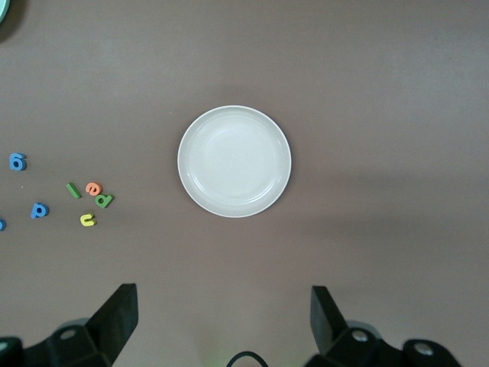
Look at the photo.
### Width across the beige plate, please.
approximately 20.2 centimetres

